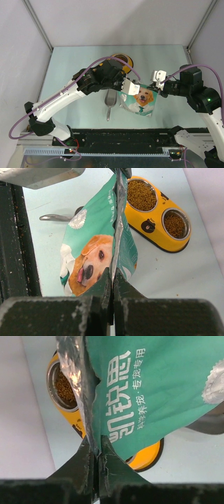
The z-distance from the camera to the grey metal scoop near x=221, y=417 is 361mm.
In the left-right direction, the grey metal scoop near x=221, y=417 is displaced from the claw by 199mm to the right.
